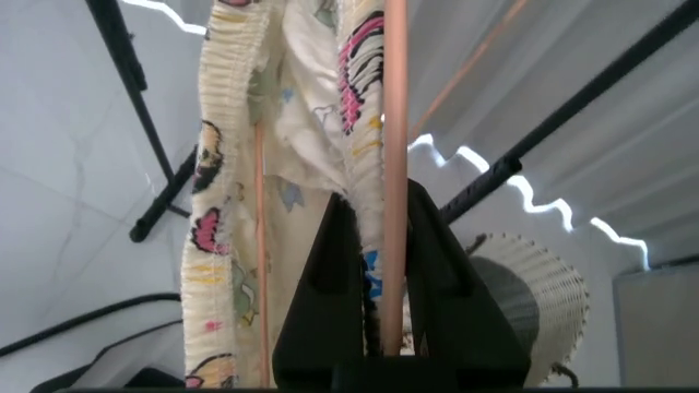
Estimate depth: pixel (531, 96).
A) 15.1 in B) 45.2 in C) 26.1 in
B)

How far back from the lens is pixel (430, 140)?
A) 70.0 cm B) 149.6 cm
B)

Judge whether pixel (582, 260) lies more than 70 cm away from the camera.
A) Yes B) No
A)

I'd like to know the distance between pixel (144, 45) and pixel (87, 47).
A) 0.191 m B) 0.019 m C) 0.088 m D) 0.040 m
A)

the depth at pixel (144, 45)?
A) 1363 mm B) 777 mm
A)

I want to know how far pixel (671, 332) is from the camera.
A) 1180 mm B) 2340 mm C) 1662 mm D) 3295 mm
A)

